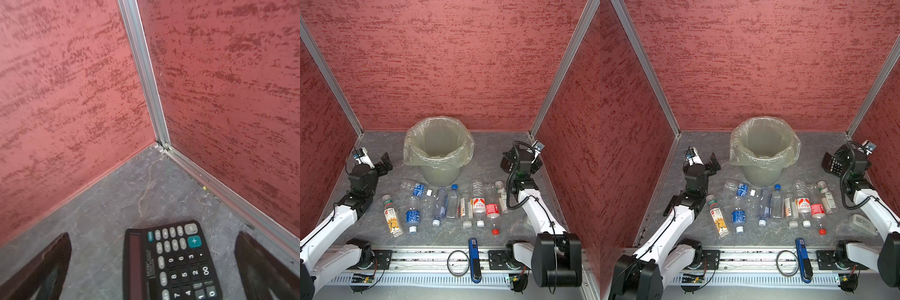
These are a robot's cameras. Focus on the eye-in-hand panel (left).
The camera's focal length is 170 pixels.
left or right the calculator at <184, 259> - right
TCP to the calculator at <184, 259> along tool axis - 0.110 m
